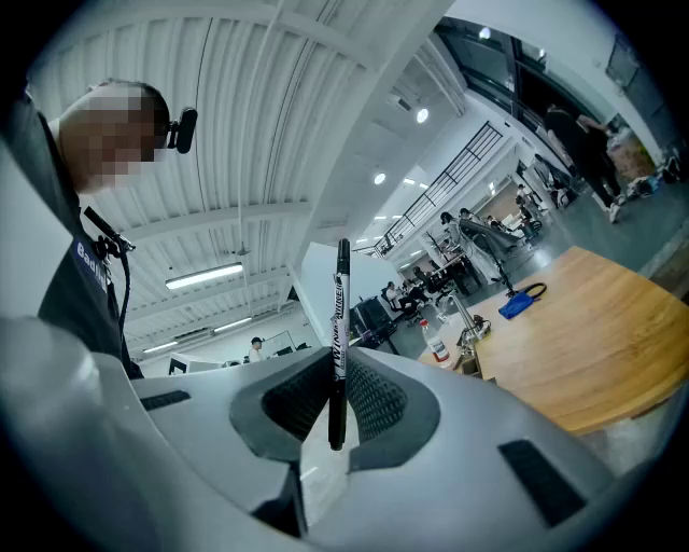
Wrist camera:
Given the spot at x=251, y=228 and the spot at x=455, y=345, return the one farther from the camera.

The spot at x=251, y=228.

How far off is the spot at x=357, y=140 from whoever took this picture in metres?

1.46 m.

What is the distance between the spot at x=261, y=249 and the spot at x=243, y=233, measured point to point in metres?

0.61 m.

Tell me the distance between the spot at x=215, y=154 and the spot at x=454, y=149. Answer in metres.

6.19 m.

